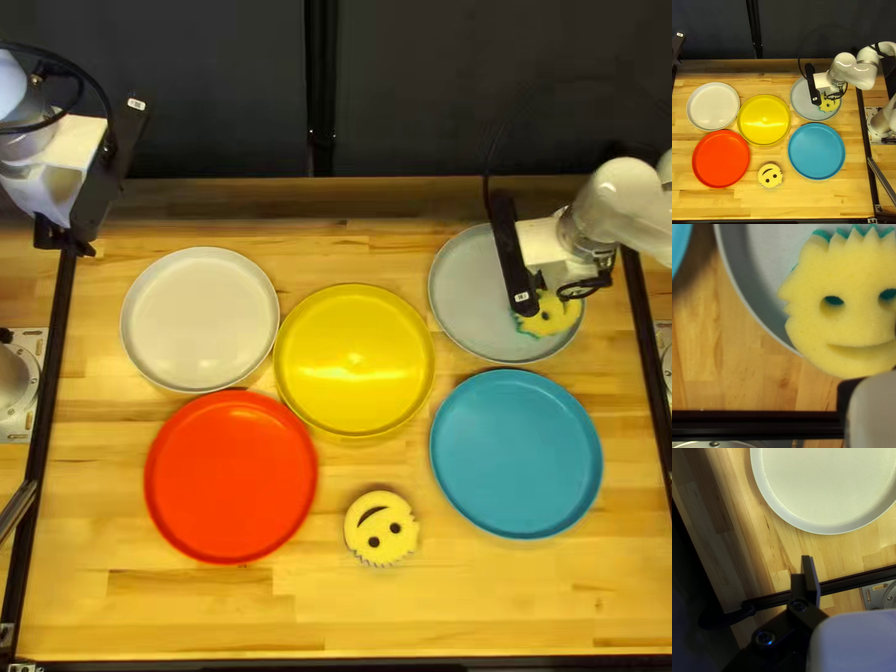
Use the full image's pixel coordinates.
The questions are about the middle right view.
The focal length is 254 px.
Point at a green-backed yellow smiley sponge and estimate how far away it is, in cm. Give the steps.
Pixel: (855, 321)
Opposite edges: (815, 366), (894, 231)
Size in the image = sqrt((894 - 815)^2 + (366 - 231)^2) = 156 px
Real size: about 9.8 cm
Depth = focal length * real size / size in the image = 254 * 9.8 / 156 = 16.0 cm
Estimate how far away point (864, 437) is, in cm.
6.3
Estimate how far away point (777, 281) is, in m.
0.188
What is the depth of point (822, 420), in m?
0.270
